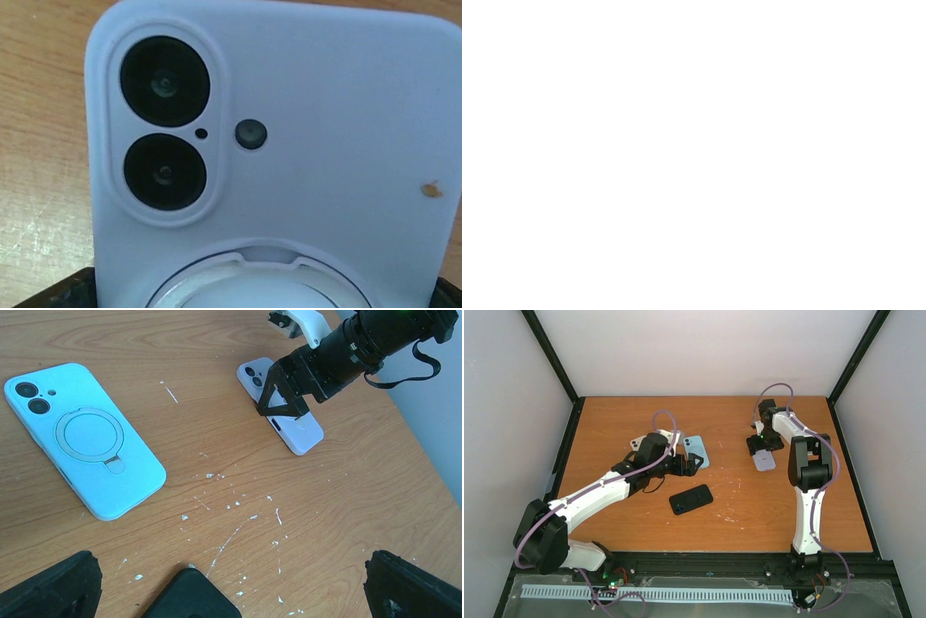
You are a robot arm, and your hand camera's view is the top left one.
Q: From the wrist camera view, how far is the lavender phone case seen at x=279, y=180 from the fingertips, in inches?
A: 1.4 inches in a straight line.
